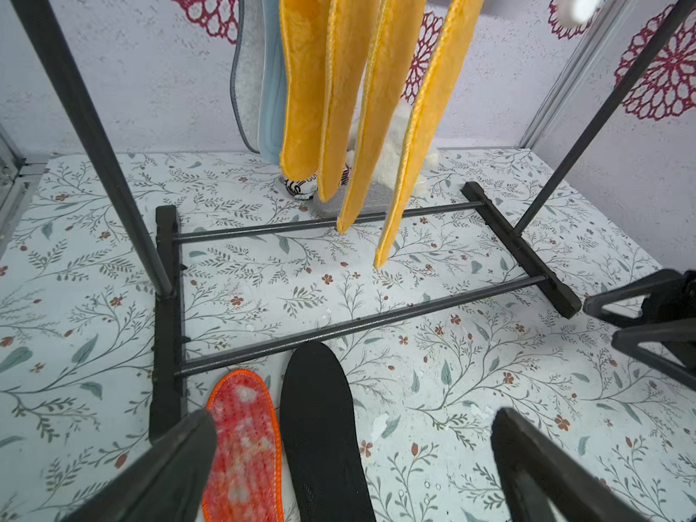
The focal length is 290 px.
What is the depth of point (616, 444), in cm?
35.7
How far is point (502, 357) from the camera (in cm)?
39.6
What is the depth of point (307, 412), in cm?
30.3
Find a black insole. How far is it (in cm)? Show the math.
Location: (316, 397)
Opposite edges: (282, 442), (354, 429)
Size in pixels = sqrt((354 - 282)**2 + (442 - 429)**2) = 73 px
Physical size ~ 7.2 cm
Distance from the camera = focal length * physical size / size in pixels = 290 * 7.2 / 73 = 28.6 cm
